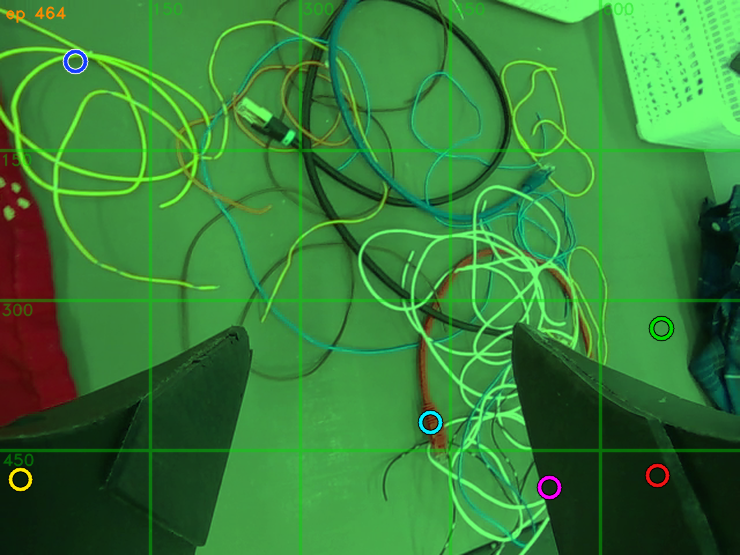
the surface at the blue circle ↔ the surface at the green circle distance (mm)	604
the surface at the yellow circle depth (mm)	56
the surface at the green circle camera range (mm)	518
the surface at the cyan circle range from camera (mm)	340
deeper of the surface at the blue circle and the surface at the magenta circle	surface at the blue circle
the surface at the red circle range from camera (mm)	70
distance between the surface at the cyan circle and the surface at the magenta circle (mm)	232
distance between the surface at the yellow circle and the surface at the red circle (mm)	90
